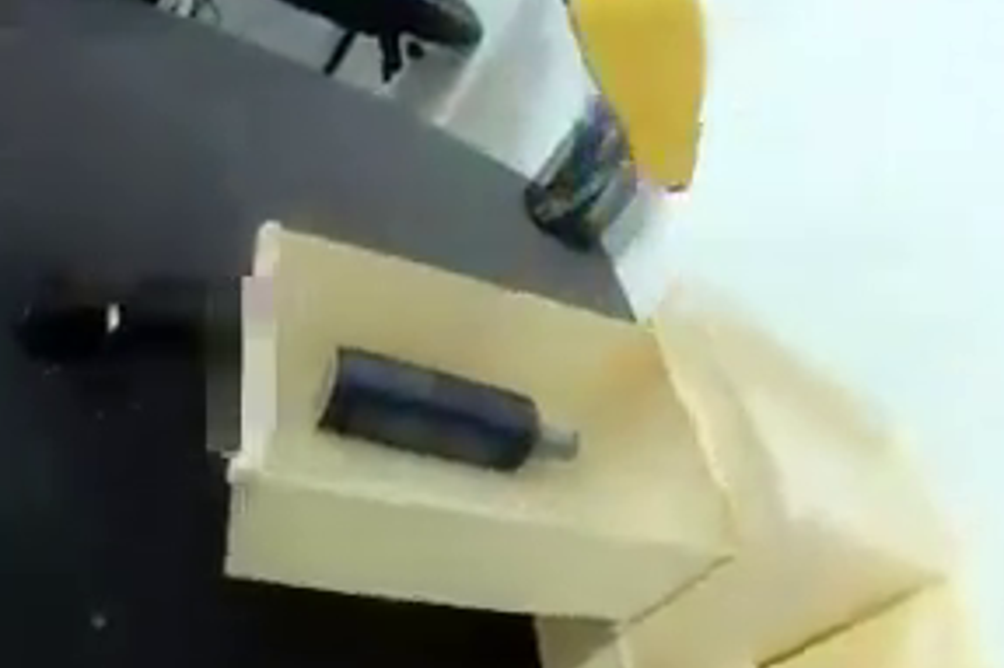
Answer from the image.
Does the dark bottle at (432, 407) come in wider than 2.3 inches? True or false?
=> False.
Given the location of the open drawer at (449, 505), what camera-frame translation (left/right, up/down, forward/back) would bring the dark bottle at (432, 407) to it? Use inches.
=> 0.1 inches right, 1.2 inches down and 2.8 inches back.
